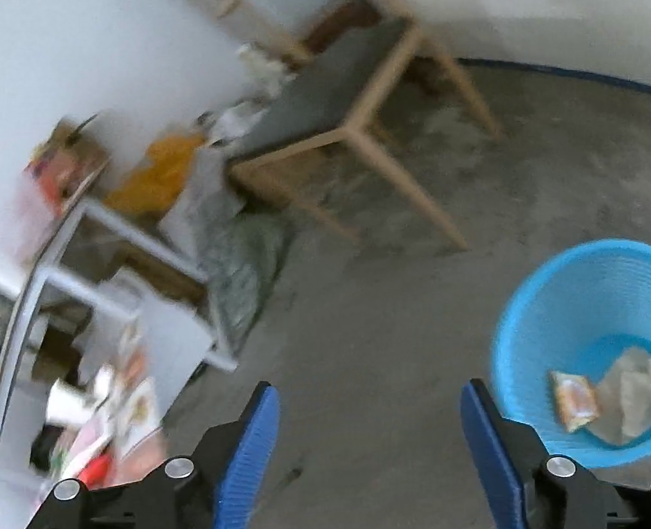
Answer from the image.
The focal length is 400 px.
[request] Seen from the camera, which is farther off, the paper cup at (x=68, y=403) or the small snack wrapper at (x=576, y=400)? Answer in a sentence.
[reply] In this photo, of the paper cup at (x=68, y=403) and the small snack wrapper at (x=576, y=400), the more distant one is the paper cup.
